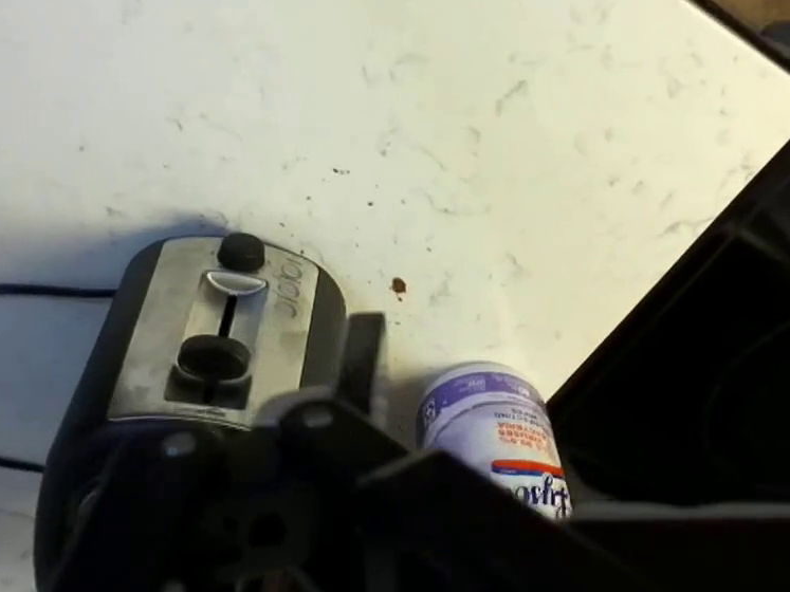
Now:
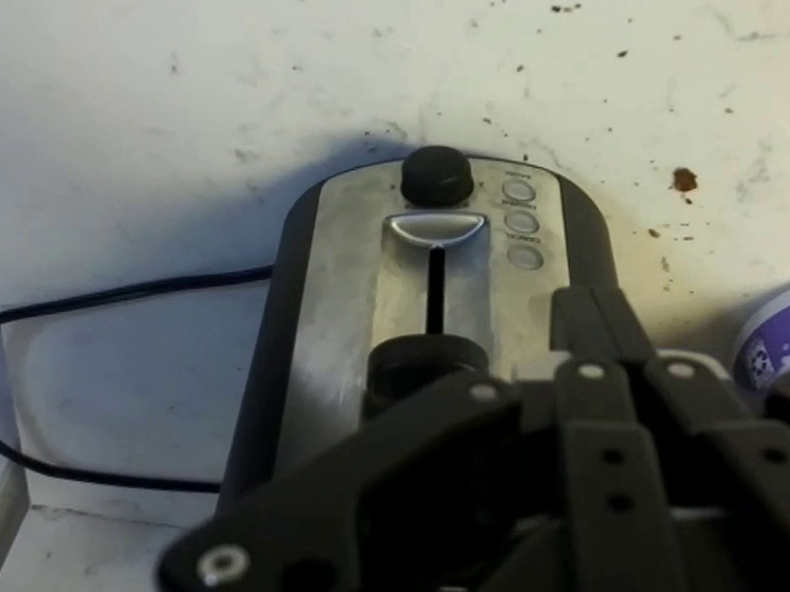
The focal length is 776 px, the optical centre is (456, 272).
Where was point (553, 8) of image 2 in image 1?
[334, 170]
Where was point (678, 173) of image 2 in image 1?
[395, 280]
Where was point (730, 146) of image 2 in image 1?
[428, 270]
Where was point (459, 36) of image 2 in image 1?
[275, 171]
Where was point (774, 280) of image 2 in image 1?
[448, 361]
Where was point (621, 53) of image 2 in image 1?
[369, 203]
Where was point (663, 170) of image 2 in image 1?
[386, 277]
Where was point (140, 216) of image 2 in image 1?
[19, 235]
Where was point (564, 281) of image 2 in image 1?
[306, 328]
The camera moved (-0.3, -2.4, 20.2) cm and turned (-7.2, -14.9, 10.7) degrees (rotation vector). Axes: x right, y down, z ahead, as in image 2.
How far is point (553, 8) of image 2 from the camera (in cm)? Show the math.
Same point in image 1: (334, 170)
Lens distortion: small
With the camera's turn undone = (334, 170) rotated by (7.2, 14.9, -10.7) degrees = (509, 76)
Shift in y = 76 − 8 = 68 px
Pixels from centre = 76 − 272 = -196 px
Depth = (focal length × move down − pixels from centre × move ahead) ÷ shift = (776 × (-2.4) − (-196) × 20.2) ÷ 68 = (-1862.4 − (-3959.2)) ÷ 68 = 2096.8 ÷ 68 = 30.8 cm
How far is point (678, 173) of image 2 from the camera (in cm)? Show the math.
Same point in image 1: (395, 280)
Lens distortion: small
With the camera's turn undone = (395, 280) rotated by (7.2, 14.9, -10.7) degrees = (591, 174)
Shift in x = 591 − 678 = -87 px
Pixels from centre = 591 − 456 = 135 px
Depth = (focal length × move right − pixels from centre × move ahead) ÷ shift = (776 × (-0.3) − 135 × 20.2) ÷ (-87) = (-232.8 − 2727) ÷ (-87) = -2959.8 ÷ (-87) = 34.0 cm
